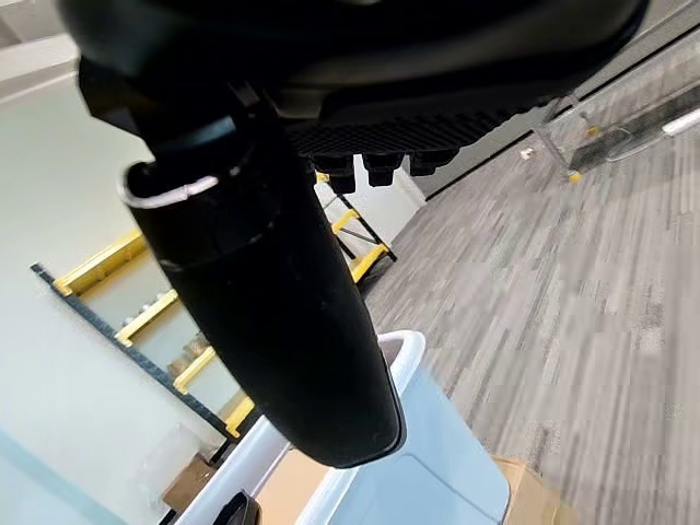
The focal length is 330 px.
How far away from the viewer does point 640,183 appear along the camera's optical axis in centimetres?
124.1

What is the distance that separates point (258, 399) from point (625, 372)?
3.147 feet

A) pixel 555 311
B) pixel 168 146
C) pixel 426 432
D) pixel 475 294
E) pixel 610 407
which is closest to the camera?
pixel 168 146

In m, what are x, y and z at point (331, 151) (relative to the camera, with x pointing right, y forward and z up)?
(-0.004, 0.067, 0.025)

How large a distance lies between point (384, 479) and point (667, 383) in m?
0.671

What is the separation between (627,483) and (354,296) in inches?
31.81

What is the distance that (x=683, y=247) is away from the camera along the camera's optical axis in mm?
885

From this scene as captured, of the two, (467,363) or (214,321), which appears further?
(467,363)

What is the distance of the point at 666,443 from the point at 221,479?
80.2 centimetres

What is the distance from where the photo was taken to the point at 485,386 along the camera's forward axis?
1041 millimetres

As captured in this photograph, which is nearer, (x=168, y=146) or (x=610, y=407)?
(x=168, y=146)

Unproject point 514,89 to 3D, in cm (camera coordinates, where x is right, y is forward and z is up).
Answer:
(2.3, 4.6, 2.5)

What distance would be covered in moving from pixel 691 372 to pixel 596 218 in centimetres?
81.9

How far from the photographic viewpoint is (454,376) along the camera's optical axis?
3.917ft

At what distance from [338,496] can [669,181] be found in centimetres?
147.0

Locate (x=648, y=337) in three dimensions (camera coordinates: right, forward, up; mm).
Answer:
(697, 769, -147)

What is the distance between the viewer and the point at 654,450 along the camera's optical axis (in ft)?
1.938

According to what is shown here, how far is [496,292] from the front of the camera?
1.416 m

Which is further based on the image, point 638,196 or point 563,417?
point 638,196

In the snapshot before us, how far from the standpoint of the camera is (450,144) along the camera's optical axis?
66 mm

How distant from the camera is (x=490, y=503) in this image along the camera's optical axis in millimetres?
449

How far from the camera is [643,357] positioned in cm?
74.1

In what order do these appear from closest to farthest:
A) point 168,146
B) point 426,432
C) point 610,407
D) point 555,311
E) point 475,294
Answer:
point 168,146
point 426,432
point 610,407
point 555,311
point 475,294
